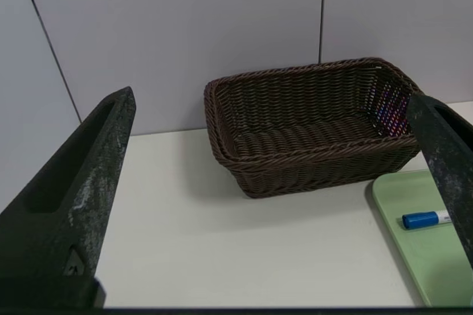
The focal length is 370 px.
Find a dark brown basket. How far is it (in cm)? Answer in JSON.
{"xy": [309, 129], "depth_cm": 59.9}
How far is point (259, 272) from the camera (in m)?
0.415
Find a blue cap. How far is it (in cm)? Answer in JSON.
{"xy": [418, 220], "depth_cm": 43.4}
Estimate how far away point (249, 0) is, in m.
0.521
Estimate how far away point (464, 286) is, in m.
0.380
